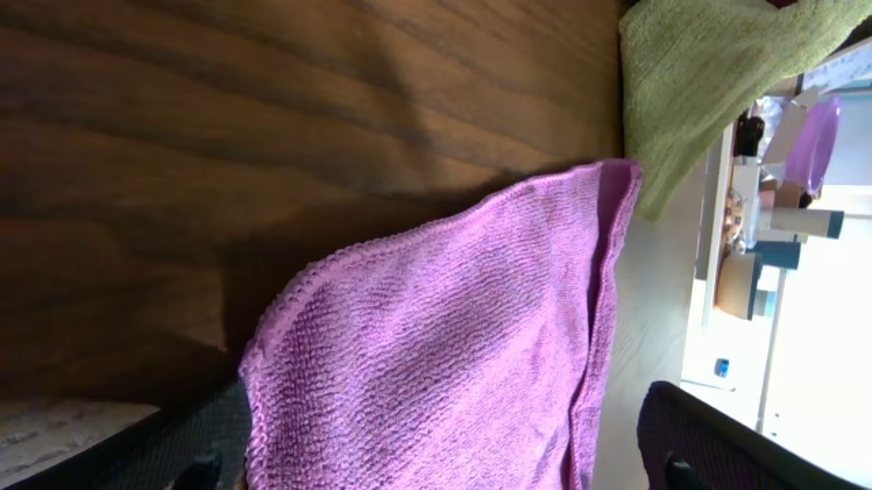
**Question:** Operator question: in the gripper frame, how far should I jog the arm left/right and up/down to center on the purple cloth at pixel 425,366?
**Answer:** 0.1 inches to the left / 1.0 inches down

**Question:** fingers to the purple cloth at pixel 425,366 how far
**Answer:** around 1.9 inches

